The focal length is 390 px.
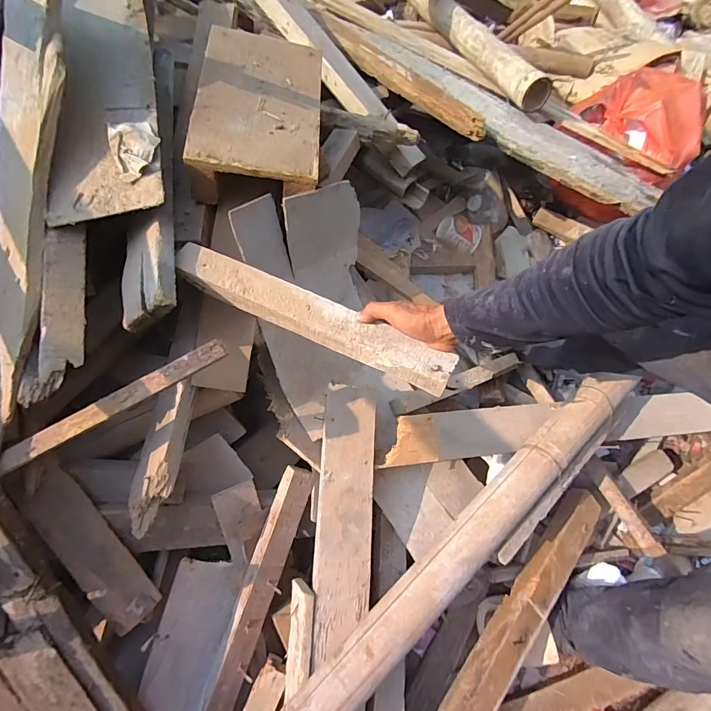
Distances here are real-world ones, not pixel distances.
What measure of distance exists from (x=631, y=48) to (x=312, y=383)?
155.0 centimetres

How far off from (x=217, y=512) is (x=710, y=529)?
1284mm

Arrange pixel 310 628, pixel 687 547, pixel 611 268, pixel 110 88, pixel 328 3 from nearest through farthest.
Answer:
pixel 611 268
pixel 110 88
pixel 310 628
pixel 687 547
pixel 328 3

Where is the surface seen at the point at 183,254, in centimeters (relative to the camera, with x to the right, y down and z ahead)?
(-25.6, -15.1, 57.5)

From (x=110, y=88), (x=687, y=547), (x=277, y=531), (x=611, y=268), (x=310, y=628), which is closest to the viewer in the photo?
(x=611, y=268)

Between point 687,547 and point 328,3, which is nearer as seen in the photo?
point 687,547

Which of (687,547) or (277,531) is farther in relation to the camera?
(687,547)

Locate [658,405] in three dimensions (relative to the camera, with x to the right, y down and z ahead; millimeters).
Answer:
(747, 124, 960)

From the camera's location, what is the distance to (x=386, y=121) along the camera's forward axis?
86.0cm

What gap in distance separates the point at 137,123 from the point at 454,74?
2.961 feet

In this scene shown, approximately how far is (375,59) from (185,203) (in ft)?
2.164

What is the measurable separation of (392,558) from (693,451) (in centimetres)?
101.3

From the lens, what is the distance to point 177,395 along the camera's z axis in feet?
2.151

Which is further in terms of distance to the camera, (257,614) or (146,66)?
(257,614)

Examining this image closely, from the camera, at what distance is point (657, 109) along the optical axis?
3.370 feet

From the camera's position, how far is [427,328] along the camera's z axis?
0.501 m

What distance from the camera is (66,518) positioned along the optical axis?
0.653 meters

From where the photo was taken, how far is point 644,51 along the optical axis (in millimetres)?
1299

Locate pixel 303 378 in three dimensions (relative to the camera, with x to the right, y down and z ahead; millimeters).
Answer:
(-109, 49, 801)

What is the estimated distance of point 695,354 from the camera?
1.662 ft

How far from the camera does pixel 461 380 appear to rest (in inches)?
36.01

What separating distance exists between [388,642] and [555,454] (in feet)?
1.458

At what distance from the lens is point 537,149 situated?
0.958 metres
